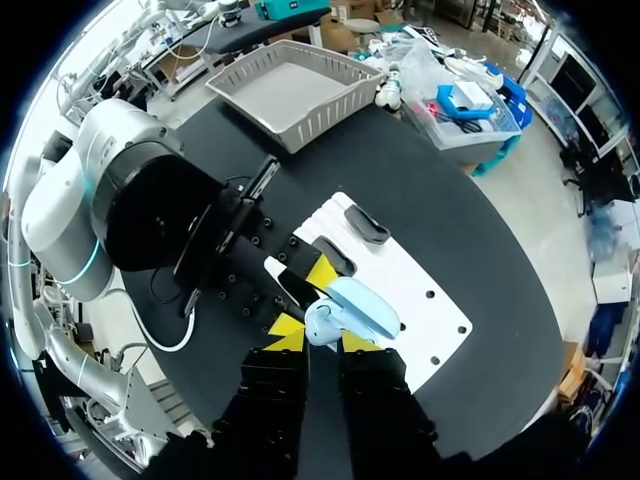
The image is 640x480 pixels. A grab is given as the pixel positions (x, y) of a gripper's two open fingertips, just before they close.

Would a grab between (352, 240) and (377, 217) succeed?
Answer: Yes

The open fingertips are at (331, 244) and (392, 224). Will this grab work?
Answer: No

